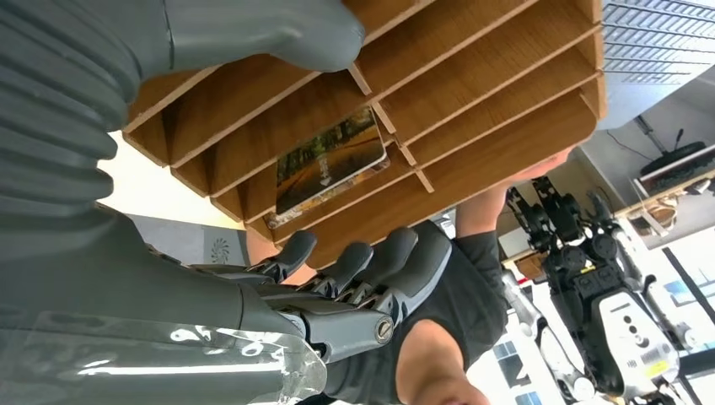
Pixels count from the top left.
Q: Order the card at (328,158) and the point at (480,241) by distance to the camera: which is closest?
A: The card at (328,158).
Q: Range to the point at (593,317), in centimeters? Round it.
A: 158 cm.
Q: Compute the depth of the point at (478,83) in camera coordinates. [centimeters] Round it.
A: 17 cm.
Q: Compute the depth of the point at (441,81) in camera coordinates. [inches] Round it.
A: 7 in.
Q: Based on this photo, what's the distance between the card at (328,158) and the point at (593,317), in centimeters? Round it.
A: 184 cm.
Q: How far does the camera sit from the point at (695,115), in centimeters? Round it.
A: 230 cm.
